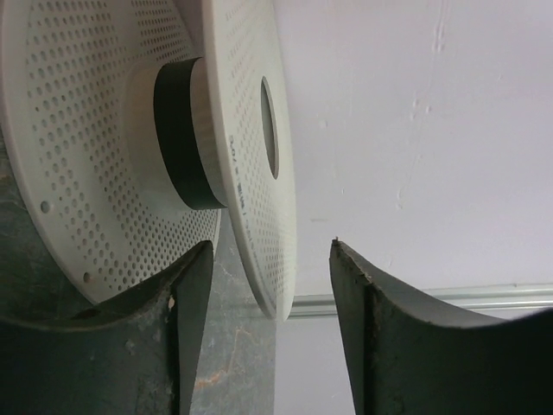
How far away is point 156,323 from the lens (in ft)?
0.26

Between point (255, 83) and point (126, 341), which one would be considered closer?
point (126, 341)

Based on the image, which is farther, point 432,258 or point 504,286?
point 504,286

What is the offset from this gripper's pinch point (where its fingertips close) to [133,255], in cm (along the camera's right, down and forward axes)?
(-6.4, 0.4, 0.8)

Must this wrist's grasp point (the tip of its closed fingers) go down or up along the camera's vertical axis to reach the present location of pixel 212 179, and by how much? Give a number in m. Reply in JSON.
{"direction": "up", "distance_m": 0.032}

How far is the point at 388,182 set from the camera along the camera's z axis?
356mm

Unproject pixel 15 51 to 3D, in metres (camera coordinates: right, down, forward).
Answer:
(-0.080, -0.049, 0.104)

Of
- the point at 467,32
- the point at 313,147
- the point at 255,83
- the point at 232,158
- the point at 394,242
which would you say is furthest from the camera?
the point at 394,242

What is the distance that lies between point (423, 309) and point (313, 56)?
0.23 m

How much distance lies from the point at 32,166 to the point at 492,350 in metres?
0.13

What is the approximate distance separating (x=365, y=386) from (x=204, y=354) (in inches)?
6.43

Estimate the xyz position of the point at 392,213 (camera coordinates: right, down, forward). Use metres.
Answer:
(0.138, 0.007, 0.395)

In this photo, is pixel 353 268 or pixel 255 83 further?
pixel 255 83

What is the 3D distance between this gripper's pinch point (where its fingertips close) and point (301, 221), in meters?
0.26

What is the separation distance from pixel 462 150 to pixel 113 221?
1.026ft

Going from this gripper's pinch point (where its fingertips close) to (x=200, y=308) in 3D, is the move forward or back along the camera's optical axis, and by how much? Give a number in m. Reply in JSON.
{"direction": "back", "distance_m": 0.025}

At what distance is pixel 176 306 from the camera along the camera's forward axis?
9.5cm

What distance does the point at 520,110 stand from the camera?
11.33 inches

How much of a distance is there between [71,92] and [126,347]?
0.348 feet

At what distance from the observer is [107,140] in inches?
5.71

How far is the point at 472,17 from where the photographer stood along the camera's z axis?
0.764 feet

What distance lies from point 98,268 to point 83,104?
0.215 feet

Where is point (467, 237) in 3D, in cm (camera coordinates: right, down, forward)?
(24.6, 3.7, 42.9)

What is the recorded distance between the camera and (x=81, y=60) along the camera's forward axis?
0.13 meters

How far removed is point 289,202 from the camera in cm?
22.9

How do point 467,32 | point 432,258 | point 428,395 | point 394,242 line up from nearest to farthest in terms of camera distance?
1. point 428,395
2. point 467,32
3. point 394,242
4. point 432,258

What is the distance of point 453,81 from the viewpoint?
0.882 feet
